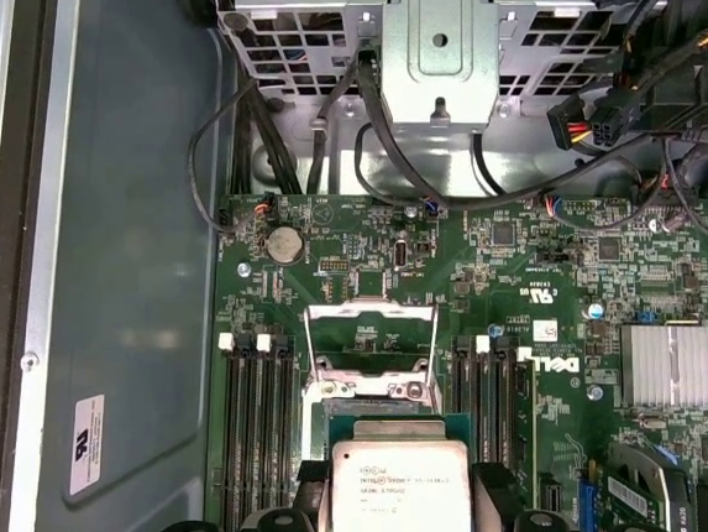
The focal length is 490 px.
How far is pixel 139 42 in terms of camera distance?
0.191 metres

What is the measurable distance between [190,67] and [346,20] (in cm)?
8.4

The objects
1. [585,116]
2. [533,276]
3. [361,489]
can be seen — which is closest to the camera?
[361,489]

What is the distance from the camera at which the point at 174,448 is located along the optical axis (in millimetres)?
235

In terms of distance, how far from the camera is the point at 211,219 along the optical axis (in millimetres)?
257

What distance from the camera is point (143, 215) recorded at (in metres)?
0.200

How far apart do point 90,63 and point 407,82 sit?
11.6 centimetres

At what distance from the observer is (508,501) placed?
0.119 meters

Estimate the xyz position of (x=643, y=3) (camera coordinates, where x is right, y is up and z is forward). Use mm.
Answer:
(118, 107, 196)

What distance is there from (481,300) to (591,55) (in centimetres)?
13.7

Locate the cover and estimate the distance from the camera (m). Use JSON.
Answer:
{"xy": [372, 324], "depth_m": 0.273}

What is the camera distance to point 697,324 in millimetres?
259

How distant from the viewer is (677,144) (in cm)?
25.6

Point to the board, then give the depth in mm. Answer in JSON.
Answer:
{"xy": [510, 276], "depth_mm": 270}

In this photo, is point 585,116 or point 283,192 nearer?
point 585,116

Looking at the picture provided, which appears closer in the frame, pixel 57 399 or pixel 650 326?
pixel 57 399

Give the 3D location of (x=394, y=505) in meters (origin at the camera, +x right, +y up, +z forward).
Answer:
(0.012, -0.071, 0.144)

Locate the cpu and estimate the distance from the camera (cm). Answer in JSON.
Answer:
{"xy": [399, 506], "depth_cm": 14.4}

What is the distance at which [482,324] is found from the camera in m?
0.269

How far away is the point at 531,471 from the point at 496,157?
17.6 centimetres
